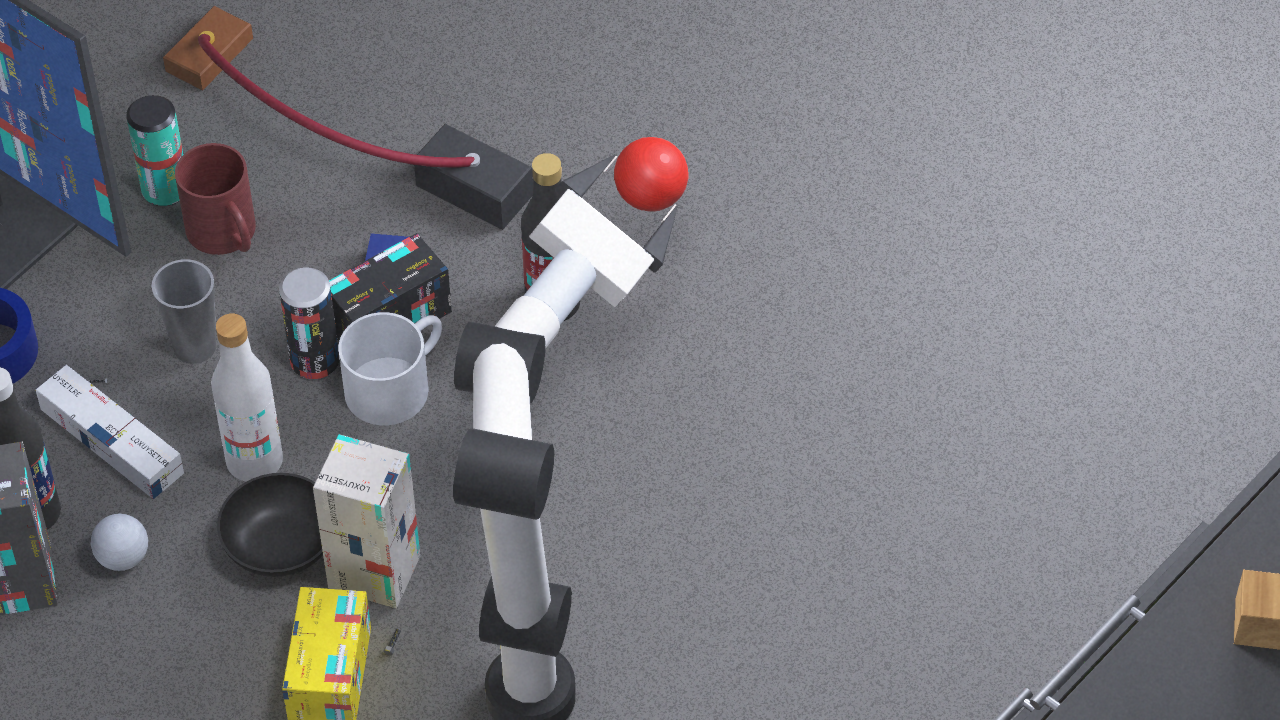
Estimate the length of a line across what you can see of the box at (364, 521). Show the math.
Real size ≈ 9.9 cm
Edges: (319, 526), (415, 516)
Apparent size = √((415 - 319)² + (526 - 516)²) = 97 px
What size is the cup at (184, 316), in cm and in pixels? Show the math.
Real size ≈ 11.3 cm
Edges: (181, 260), (187, 362)
Apparent size = √((187 - 181)² + (362 - 260)²) = 102 px
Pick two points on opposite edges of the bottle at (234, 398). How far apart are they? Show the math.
Real size ≈ 5.9 cm
Edges: (214, 402), (272, 391)
Apparent size = √((272 - 214)² + (402 - 391)²) = 59 px
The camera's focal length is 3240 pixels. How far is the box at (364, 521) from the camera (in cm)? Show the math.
Distance from the camera = focal length × real size / apparent size = 3240 × 9.9 / 97 = 330.7 cm
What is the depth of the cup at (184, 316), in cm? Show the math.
Distance from the camera = focal length × real size / apparent size = 3240 × 11.3 / 102 = 358.9 cm
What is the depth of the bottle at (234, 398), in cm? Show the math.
Distance from the camera = focal length × real size / apparent size = 3240 × 5.9 / 59 = 324.0 cm
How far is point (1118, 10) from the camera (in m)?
3.78
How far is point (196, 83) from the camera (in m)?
3.71
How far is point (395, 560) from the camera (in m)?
3.24
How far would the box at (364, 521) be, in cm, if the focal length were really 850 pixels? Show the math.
Distance from the camera = focal length × real size / apparent size = 850 × 9.9 / 97 = 86.8 cm
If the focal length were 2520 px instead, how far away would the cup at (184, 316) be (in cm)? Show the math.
Distance from the camera = focal length × real size / apparent size = 2520 × 11.3 / 102 = 279.2 cm
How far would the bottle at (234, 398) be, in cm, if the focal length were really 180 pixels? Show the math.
Distance from the camera = focal length × real size / apparent size = 180 × 5.9 / 59 = 18.0 cm
